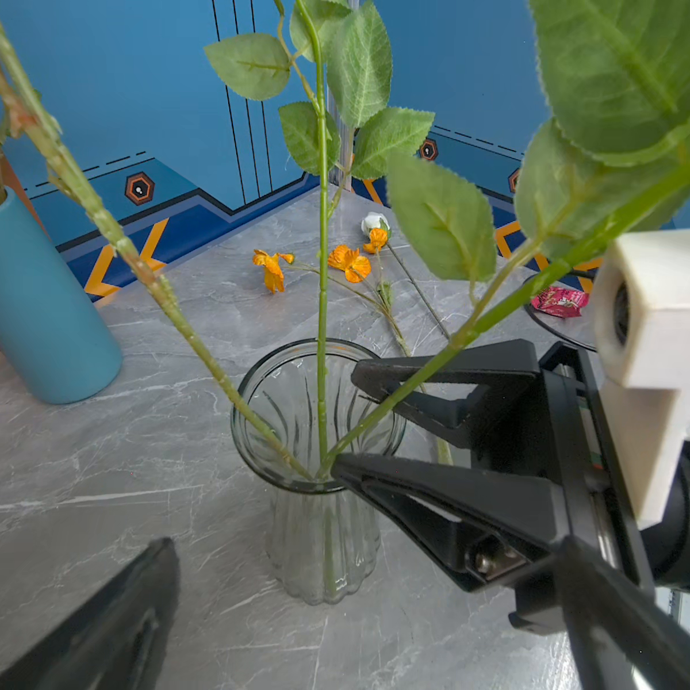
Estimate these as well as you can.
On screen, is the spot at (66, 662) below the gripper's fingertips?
Yes

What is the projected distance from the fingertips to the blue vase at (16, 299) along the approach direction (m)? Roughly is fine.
0.28 m

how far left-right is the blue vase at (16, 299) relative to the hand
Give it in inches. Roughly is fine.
Left by 13 in

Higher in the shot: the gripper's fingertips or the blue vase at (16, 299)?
The blue vase at (16, 299)

